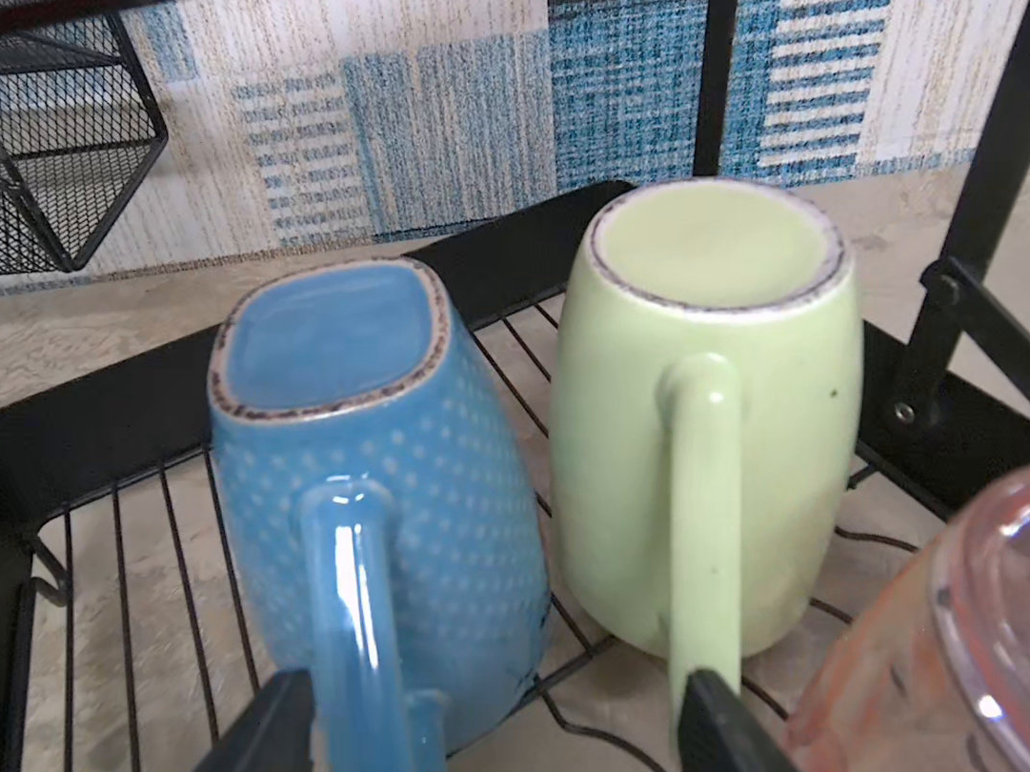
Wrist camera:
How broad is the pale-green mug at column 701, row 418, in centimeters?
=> Approximately 7.0cm.
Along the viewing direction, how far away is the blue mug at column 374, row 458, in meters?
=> Around 0.119m.
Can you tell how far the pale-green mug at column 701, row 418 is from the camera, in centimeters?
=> Approximately 12.9cm.
